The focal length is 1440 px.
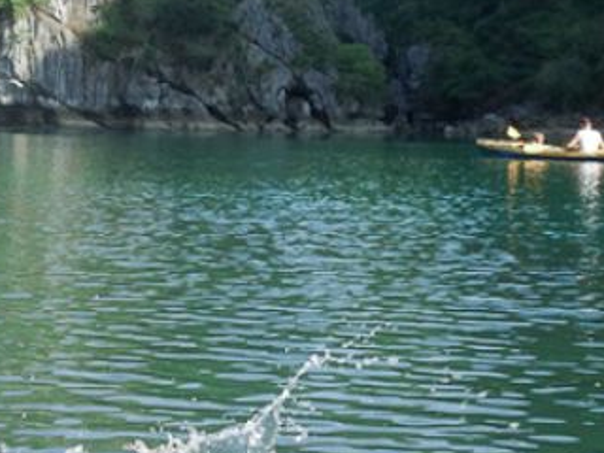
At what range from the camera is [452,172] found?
33270 millimetres

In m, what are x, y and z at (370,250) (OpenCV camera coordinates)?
(0.75, 0.25, 16.31)

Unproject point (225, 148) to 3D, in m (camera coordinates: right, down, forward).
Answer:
(-2.47, -2.52, 46.44)

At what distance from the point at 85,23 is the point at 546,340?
56.3 meters

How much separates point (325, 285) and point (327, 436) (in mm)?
5710

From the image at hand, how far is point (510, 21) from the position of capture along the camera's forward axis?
77650 millimetres

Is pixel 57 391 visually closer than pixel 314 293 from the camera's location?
Yes

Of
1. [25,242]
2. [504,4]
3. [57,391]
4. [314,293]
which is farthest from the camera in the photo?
[504,4]

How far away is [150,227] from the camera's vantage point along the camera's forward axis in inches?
699

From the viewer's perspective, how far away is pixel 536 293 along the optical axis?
513 inches

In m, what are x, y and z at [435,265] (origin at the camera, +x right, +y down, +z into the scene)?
(1.34, 0.38, 15.05)

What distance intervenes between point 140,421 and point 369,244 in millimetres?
9402

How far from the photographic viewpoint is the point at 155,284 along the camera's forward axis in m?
12.8

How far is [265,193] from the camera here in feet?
80.2

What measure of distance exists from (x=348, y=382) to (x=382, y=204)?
549 inches

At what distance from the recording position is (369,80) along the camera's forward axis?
7241 centimetres

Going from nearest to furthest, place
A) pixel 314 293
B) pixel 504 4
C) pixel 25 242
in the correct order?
pixel 314 293, pixel 25 242, pixel 504 4

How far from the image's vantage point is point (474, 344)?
34.1ft

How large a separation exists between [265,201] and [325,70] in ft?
164

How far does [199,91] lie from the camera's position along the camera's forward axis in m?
67.9

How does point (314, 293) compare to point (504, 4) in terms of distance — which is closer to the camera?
point (314, 293)

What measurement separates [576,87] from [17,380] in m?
59.6
